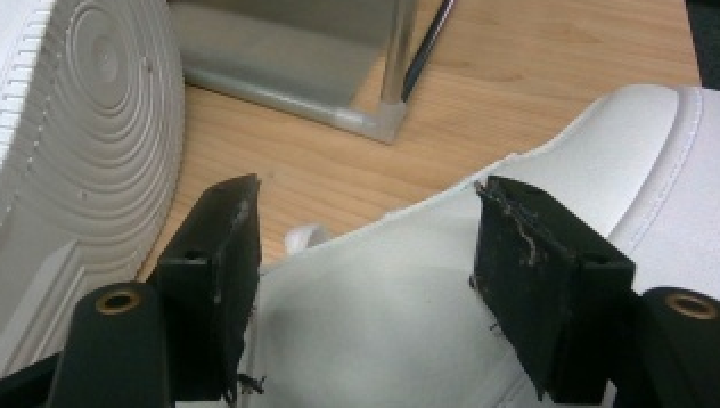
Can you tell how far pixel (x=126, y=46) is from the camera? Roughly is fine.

Approximately 19 centimeters

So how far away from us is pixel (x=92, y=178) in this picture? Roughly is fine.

Approximately 17 centimeters

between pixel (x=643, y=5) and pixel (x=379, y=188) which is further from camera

Pixel (x=643, y=5)

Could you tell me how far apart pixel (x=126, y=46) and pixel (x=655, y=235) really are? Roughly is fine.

Approximately 19 centimeters

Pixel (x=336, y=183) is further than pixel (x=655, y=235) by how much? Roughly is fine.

Approximately 15 centimeters

